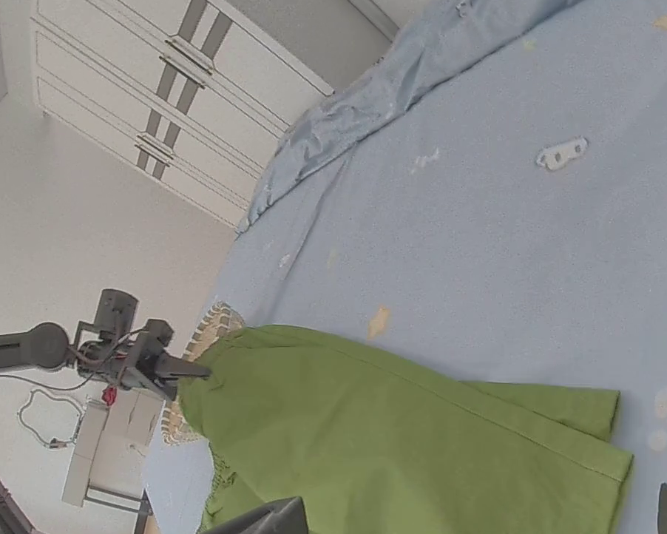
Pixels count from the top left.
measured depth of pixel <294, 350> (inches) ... 16
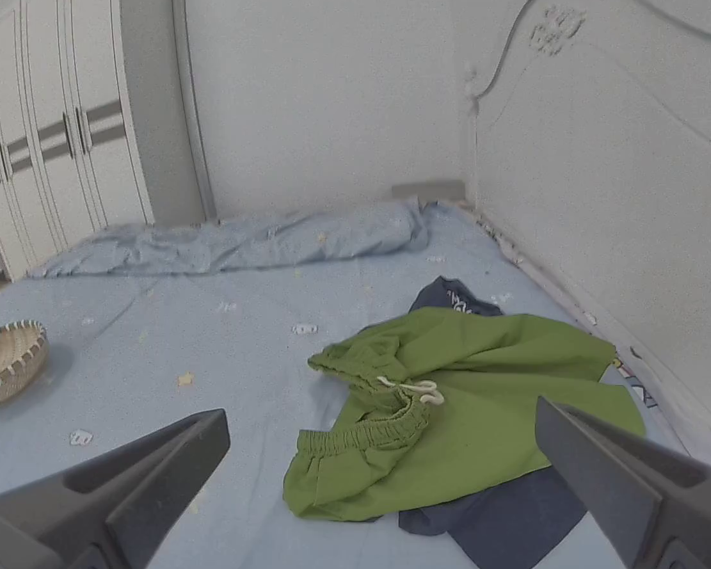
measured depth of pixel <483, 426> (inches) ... 14
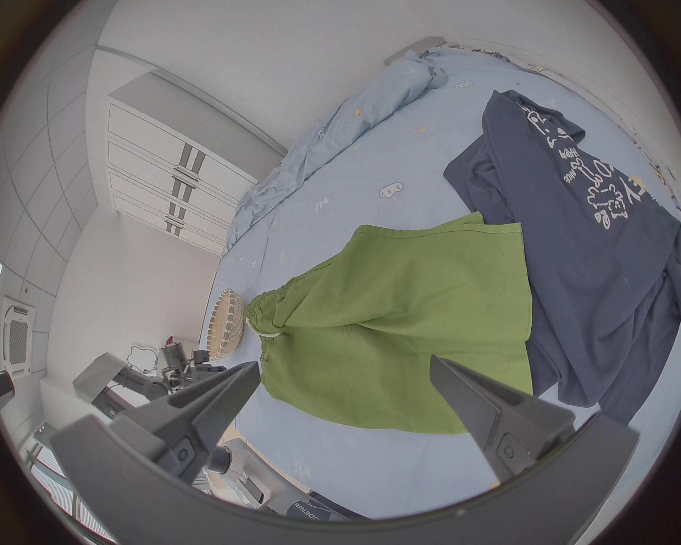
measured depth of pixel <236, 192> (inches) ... 54
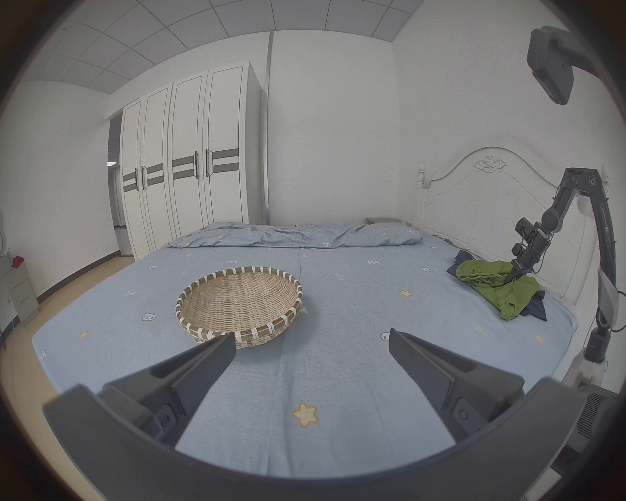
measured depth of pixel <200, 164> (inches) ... 46
